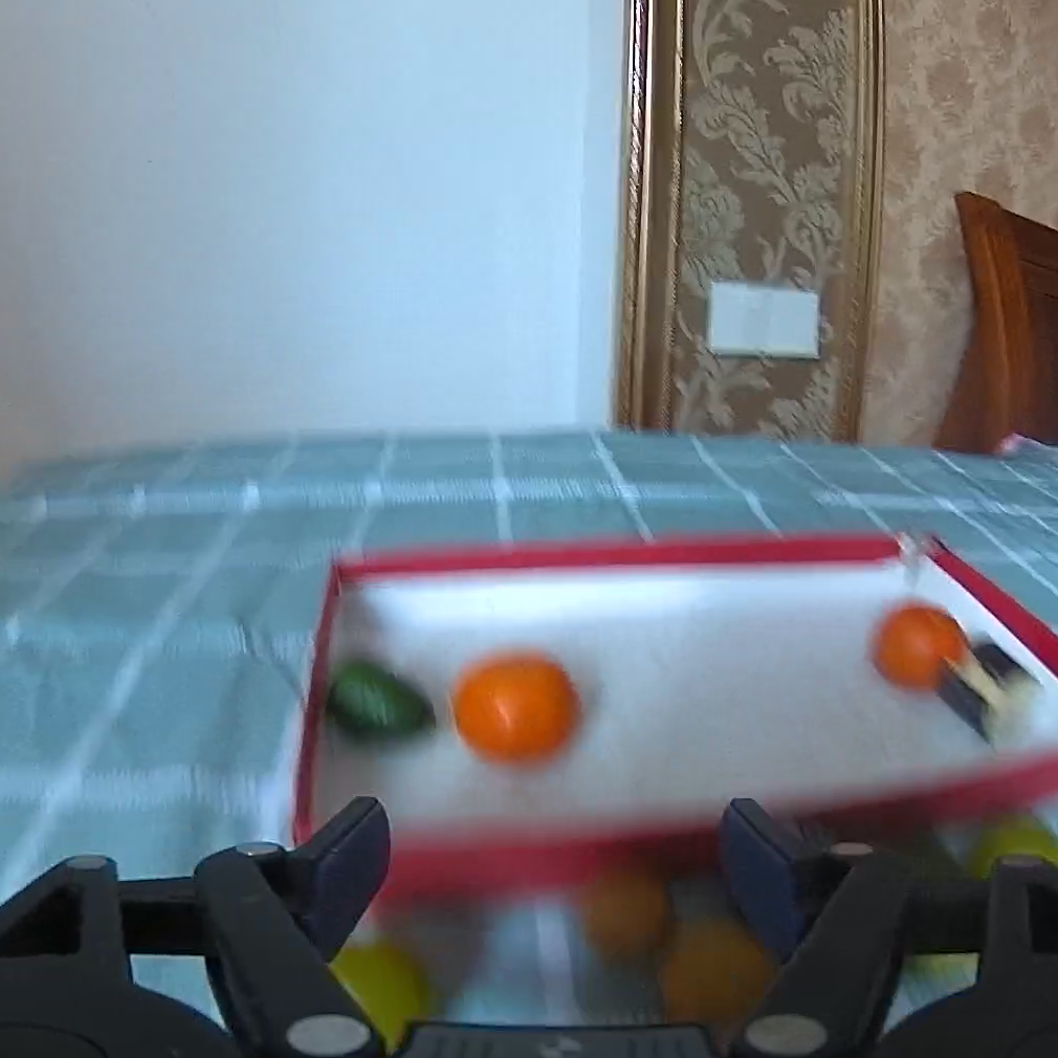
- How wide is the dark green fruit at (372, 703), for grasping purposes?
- 2.5cm
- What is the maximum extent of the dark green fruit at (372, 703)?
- 3.8cm
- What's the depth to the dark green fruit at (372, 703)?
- 26.9cm
